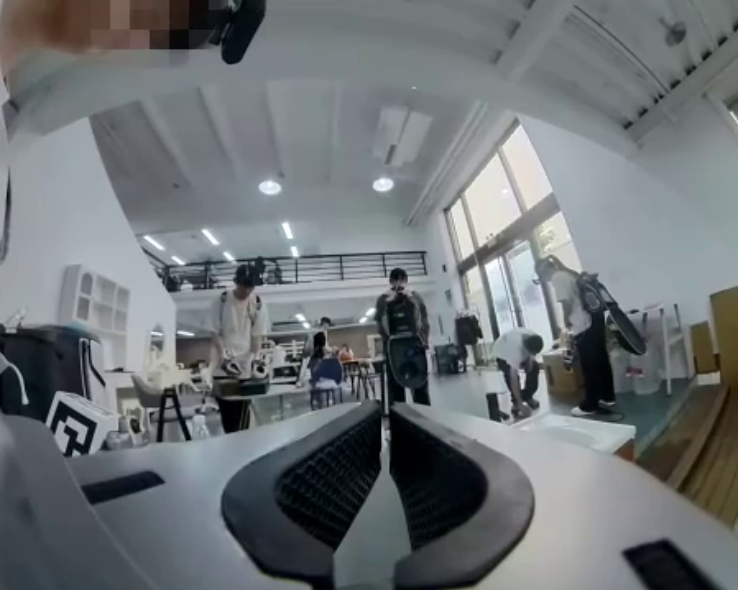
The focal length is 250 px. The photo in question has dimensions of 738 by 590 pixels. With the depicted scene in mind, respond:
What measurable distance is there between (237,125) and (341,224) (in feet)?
12.100

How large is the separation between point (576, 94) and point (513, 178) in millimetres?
2796

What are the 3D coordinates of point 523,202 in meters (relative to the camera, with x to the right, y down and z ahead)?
(2.755, -1.633, 3.790)

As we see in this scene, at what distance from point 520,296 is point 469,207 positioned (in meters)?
2.576

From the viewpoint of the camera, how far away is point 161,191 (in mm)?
5770

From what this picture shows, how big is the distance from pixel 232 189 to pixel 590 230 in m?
7.953

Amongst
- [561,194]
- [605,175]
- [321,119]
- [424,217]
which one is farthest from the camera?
[424,217]

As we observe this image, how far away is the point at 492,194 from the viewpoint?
4.614m

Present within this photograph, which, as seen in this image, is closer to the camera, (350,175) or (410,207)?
(350,175)

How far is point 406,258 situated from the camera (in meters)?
6.928

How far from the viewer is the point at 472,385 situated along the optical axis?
13.106 feet

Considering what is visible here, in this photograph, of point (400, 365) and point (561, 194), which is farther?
point (561, 194)

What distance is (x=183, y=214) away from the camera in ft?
20.895

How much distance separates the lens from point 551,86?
4.279 feet

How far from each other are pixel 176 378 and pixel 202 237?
16.102 ft

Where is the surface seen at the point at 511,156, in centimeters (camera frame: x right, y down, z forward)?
(269.7, -261.6, 387.5)

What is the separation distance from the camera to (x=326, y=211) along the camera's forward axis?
6808mm

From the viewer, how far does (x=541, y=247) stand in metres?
3.537

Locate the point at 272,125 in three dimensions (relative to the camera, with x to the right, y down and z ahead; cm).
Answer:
(-217.4, -364.3, 459.0)

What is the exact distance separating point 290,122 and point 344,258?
363.1 cm

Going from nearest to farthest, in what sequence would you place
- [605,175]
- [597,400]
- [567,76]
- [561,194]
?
[567,76]
[597,400]
[605,175]
[561,194]

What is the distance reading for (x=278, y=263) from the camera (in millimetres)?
6855

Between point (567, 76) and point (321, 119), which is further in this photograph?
point (321, 119)
